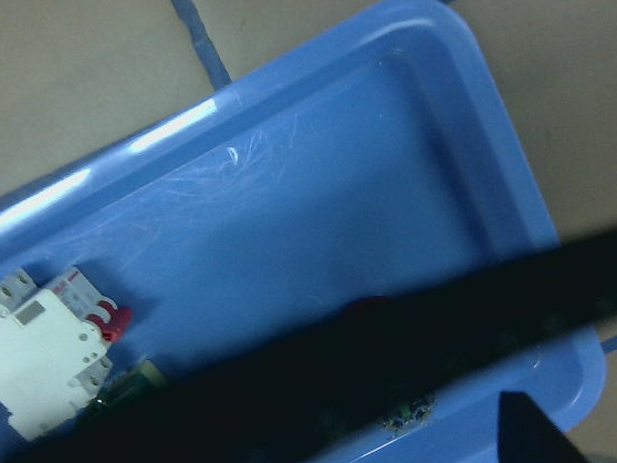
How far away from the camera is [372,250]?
299 millimetres

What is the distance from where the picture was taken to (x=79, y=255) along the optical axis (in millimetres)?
285

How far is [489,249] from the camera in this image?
11.84 inches

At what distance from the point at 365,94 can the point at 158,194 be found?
0.408ft

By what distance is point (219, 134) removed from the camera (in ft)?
0.863

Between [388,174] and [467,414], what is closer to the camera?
[388,174]

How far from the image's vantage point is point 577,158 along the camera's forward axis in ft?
0.955

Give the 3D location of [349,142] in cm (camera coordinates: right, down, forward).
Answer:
(2.3, -4.9, 28.2)

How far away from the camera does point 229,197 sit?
28.5 centimetres

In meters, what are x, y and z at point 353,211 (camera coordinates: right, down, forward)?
(0.025, -0.012, 0.292)

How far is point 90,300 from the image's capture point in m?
0.281

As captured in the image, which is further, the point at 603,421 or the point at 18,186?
the point at 603,421

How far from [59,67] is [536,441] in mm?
276

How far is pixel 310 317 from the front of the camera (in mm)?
309

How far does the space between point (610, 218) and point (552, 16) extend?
0.121 meters

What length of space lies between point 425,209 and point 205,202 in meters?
0.123

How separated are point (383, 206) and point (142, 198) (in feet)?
0.438

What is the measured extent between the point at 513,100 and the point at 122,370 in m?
0.271

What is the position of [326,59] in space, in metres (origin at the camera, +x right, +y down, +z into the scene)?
(0.009, -0.082, 0.245)

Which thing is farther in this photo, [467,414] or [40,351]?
[467,414]

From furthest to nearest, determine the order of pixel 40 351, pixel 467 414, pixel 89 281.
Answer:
1. pixel 467 414
2. pixel 89 281
3. pixel 40 351

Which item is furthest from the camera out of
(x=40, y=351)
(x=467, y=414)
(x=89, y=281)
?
(x=467, y=414)

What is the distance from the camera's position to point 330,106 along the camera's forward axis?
0.909 feet
